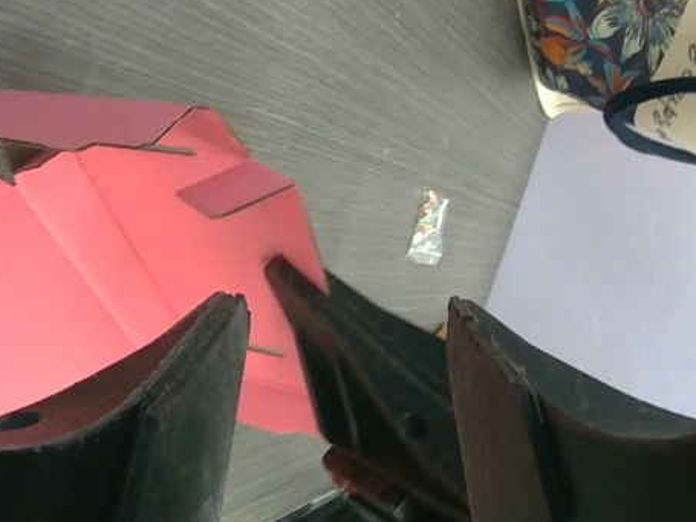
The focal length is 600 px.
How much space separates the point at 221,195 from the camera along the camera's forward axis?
17.3 cm

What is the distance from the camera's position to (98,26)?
0.21 m

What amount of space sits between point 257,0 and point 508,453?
0.798 feet

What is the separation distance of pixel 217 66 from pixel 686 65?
0.36 m

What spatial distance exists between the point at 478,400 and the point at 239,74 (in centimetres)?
21.4

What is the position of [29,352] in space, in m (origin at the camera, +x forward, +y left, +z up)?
(0.237, 0.124, -0.036)

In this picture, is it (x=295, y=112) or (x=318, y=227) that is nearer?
(x=295, y=112)

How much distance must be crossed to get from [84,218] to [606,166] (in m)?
0.65

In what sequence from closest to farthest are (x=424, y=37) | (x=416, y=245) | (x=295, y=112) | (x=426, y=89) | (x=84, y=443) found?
1. (x=84, y=443)
2. (x=295, y=112)
3. (x=424, y=37)
4. (x=426, y=89)
5. (x=416, y=245)

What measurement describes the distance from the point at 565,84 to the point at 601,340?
33.8 centimetres

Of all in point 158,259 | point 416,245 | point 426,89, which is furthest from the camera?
point 416,245

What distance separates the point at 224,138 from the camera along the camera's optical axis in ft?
0.57

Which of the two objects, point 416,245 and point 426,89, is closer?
point 426,89

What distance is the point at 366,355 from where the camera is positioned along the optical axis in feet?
0.68

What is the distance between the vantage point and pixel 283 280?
0.721 ft

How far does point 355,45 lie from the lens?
1.136 feet

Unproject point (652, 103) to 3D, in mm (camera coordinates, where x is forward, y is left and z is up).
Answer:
(465, -242, 125)

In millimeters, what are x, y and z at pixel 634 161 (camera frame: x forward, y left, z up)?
(711, -345, 120)

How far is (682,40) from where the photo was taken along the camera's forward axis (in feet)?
1.42

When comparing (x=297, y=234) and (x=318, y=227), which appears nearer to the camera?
(x=297, y=234)

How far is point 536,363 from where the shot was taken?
9.8cm

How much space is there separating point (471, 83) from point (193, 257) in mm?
334

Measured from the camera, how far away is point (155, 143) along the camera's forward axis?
0.16 metres
